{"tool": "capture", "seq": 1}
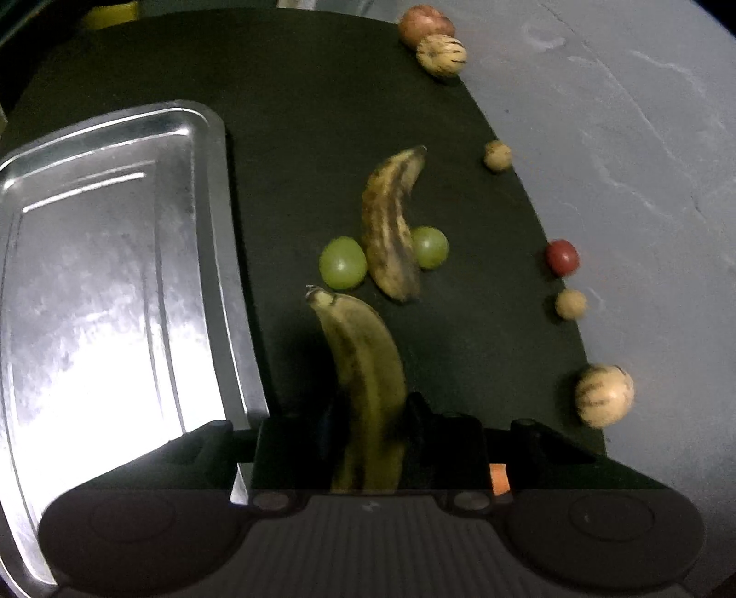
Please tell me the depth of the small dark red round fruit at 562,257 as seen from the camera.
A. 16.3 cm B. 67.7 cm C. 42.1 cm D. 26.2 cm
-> D. 26.2 cm
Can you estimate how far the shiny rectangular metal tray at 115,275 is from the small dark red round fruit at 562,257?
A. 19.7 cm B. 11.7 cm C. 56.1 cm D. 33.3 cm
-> D. 33.3 cm
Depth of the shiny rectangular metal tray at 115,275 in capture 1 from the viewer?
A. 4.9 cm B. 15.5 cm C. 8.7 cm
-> B. 15.5 cm
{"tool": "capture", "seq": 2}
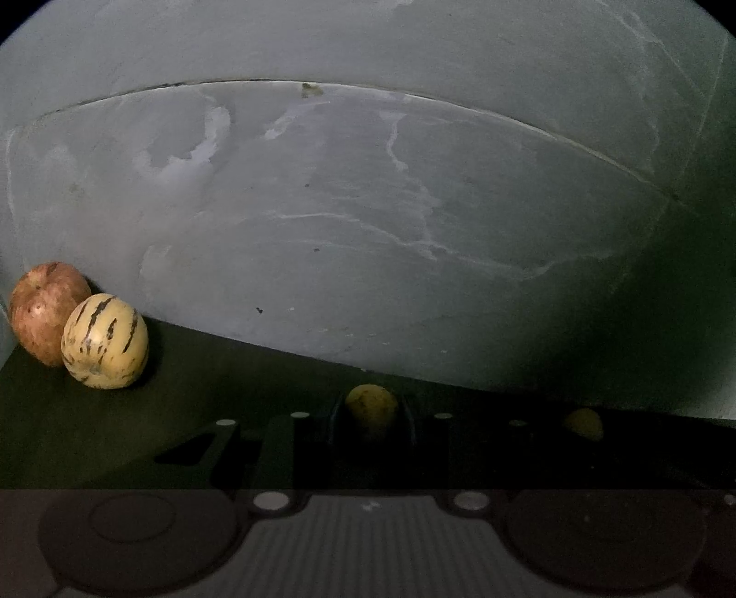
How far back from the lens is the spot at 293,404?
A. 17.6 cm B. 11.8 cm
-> A. 17.6 cm
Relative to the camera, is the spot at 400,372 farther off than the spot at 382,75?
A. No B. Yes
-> B. Yes
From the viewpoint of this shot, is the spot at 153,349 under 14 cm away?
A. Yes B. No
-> B. No
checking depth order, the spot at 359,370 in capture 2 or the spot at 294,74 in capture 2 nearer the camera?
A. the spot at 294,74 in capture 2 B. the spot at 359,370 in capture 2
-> A. the spot at 294,74 in capture 2
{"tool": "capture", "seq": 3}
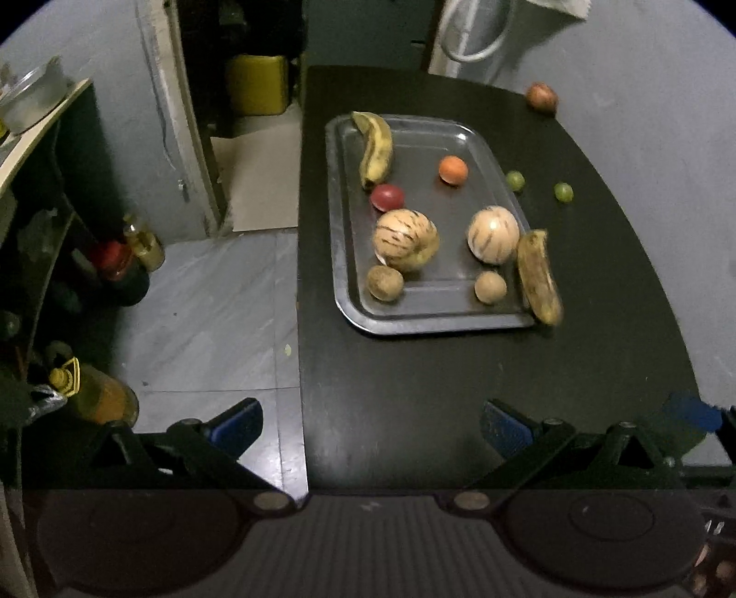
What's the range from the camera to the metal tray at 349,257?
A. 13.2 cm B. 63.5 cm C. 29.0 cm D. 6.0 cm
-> C. 29.0 cm
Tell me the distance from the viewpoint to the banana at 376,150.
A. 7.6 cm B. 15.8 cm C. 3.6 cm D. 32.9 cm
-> D. 32.9 cm
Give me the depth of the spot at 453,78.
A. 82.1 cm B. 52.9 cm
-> B. 52.9 cm
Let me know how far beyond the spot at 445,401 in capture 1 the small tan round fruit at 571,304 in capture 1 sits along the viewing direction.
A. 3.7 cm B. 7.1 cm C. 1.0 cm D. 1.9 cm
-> A. 3.7 cm
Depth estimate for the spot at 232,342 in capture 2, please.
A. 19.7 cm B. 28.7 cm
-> A. 19.7 cm
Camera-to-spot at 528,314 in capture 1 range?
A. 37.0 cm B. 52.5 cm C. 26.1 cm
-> C. 26.1 cm
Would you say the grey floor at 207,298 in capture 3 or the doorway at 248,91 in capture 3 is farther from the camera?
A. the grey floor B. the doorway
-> B. the doorway
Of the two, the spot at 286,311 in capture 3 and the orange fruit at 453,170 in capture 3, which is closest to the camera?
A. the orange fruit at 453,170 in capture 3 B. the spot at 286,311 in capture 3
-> A. the orange fruit at 453,170 in capture 3
